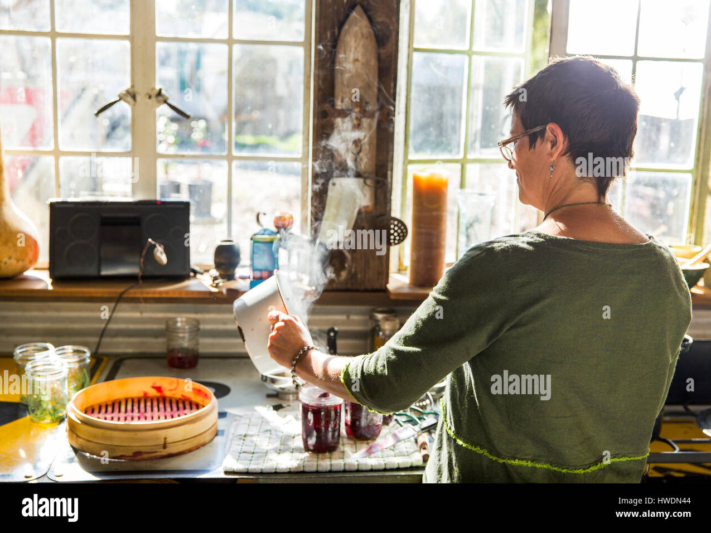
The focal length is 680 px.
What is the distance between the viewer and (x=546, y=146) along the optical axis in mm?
1158

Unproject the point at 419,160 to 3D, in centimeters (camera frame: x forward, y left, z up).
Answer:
(251, -23, 39)

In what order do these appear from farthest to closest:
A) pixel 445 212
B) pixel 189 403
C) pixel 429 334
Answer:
1. pixel 445 212
2. pixel 189 403
3. pixel 429 334

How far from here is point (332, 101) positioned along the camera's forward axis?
89.4 inches

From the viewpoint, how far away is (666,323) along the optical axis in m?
1.12

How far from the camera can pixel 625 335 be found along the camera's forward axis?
109cm

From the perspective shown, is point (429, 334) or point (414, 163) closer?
point (429, 334)

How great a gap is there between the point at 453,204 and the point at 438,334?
154cm

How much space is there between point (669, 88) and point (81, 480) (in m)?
2.29

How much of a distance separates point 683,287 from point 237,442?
111cm

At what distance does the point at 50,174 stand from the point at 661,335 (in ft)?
6.87

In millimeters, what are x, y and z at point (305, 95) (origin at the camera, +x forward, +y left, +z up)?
(2444, 179, 612)

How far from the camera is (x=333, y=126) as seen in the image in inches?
89.7

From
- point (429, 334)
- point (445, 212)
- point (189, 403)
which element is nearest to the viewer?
point (429, 334)

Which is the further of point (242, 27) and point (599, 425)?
point (242, 27)

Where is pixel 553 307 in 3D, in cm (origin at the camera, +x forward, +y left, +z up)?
(105, -30, -6)

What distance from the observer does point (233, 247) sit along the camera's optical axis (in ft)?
7.61

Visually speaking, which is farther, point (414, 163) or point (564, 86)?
point (414, 163)

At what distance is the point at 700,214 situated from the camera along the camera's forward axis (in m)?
2.53

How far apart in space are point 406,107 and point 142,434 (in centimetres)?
146

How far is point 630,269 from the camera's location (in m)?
1.08

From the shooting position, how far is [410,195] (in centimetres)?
253

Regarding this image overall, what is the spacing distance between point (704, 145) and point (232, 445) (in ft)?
6.50
